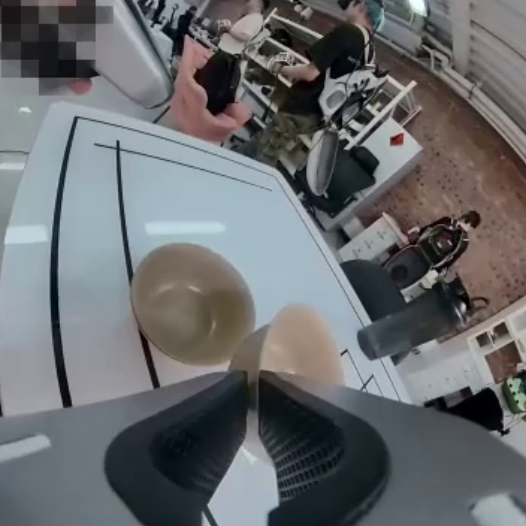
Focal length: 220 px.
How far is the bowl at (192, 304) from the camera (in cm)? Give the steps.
True size ~ 10.7 cm
Edges: (152, 343), (230, 265)
Size in the image = sqrt((230 - 152)**2 + (343 - 265)**2) = 110 px
Distance = focal length * true size / size in the image = 220 * 10.7 / 110 = 21.4 cm
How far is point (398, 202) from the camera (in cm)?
260.2
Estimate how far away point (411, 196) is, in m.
2.474
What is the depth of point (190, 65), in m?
1.434
